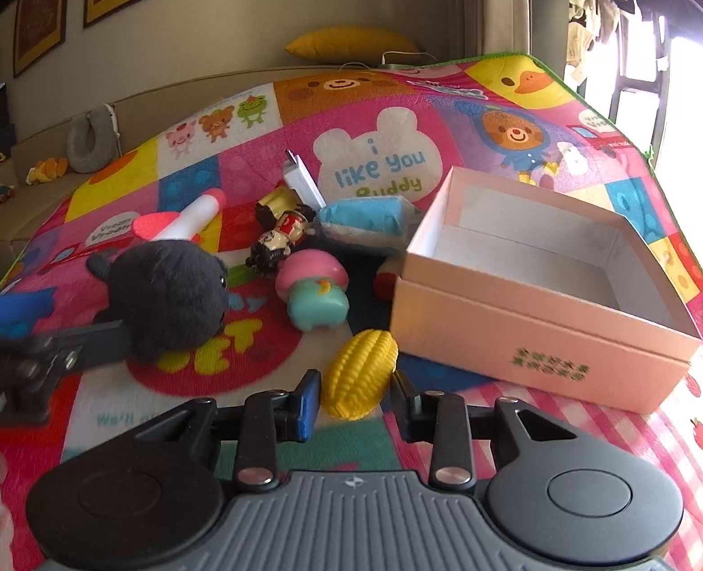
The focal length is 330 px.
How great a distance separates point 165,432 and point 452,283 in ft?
0.457

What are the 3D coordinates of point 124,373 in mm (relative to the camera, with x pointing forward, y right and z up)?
(175, -147, -55)

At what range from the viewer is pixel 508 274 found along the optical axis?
275 millimetres

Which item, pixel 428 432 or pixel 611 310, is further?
pixel 611 310

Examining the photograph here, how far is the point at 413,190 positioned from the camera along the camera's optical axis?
14.45 inches

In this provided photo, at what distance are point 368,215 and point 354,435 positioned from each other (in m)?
0.151

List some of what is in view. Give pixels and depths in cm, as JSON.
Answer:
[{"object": "toy corn cob", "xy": [360, 380], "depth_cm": 12.4}]

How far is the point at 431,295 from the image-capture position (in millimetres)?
169

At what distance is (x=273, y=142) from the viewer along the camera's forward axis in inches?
15.68

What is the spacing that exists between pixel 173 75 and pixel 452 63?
46.15 inches

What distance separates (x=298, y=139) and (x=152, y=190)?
0.216 m

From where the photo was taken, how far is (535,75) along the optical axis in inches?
18.83

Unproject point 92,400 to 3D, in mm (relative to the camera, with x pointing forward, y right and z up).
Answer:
(153, -162, -70)

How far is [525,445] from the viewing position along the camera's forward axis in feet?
0.199

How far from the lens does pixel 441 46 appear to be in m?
0.969

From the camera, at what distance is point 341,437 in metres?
0.153

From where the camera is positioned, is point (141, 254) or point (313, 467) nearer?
point (313, 467)

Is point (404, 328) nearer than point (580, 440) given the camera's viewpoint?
No
